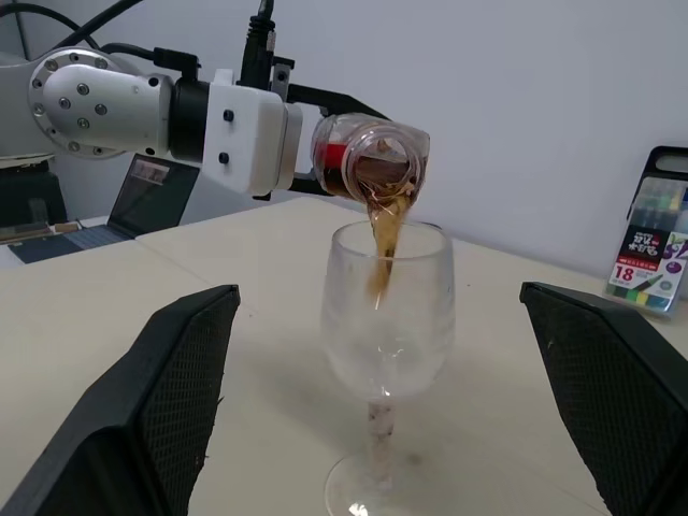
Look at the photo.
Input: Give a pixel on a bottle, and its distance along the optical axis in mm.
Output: (366, 159), 214 mm
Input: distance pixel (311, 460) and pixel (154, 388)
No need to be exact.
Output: Best guess: 260 mm.
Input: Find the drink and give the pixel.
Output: (381, 231)
